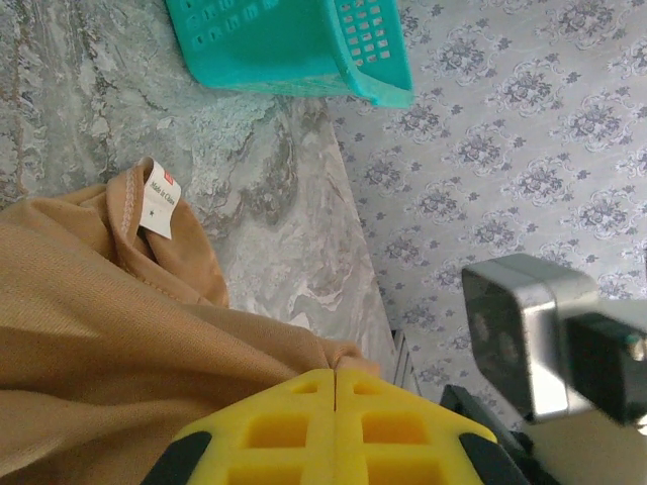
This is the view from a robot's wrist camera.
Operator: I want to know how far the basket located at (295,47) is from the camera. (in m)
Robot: 0.197 metres
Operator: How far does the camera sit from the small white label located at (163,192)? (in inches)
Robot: 7.3 inches
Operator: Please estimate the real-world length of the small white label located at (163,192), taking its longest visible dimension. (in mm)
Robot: 29 millimetres
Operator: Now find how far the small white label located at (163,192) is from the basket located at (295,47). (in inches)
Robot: 3.8 inches
